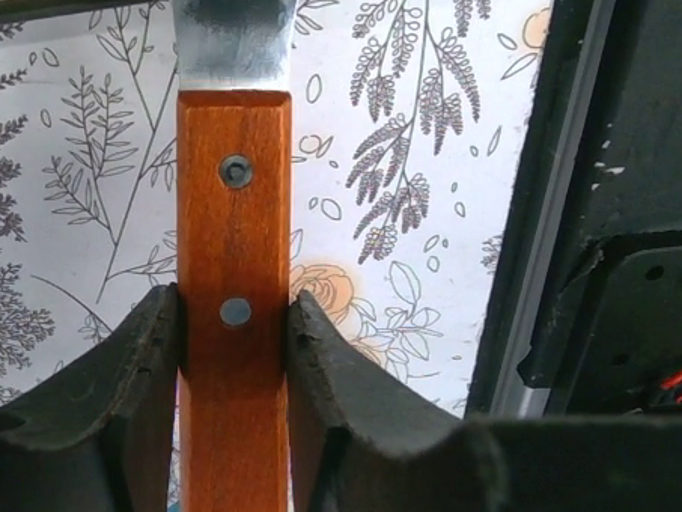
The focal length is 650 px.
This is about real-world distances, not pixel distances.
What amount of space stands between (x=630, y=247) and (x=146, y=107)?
16.3cm

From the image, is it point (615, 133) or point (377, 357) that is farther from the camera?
point (377, 357)

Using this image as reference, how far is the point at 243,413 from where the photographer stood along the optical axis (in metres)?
0.138

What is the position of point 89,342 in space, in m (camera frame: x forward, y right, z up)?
(0.209, -0.084, -0.029)

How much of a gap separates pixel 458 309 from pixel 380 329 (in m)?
0.028

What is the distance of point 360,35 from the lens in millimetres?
165

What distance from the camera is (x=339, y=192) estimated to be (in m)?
0.193

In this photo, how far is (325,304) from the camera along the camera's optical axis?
220 millimetres

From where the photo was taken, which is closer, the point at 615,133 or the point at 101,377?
the point at 101,377

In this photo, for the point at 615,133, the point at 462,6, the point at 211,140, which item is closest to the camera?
the point at 211,140

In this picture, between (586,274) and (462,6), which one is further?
(586,274)

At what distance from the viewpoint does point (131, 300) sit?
0.662 feet

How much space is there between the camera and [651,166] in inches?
8.29

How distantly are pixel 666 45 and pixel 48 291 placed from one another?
0.626ft

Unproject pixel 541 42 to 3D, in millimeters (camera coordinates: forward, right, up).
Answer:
(178, 52, 57)

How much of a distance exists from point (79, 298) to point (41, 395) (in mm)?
124

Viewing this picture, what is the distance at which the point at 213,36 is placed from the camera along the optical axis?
0.399ft

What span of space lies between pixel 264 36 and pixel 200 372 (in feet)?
0.228

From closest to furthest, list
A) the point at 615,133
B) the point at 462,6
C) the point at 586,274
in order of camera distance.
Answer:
the point at 462,6 → the point at 615,133 → the point at 586,274

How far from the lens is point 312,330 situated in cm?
11.5

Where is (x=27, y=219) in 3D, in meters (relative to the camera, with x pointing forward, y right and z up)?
(0.176, -0.091, 0.010)

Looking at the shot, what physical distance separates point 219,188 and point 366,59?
2.60 inches

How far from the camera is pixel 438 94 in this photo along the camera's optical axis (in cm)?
18.1
